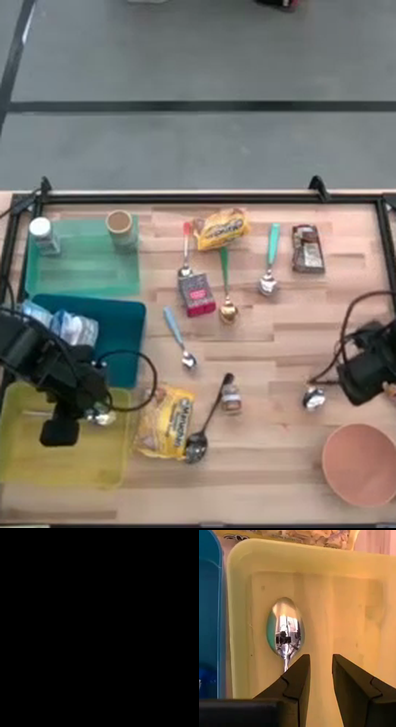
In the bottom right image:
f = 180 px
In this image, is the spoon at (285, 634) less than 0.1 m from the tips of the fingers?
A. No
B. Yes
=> B
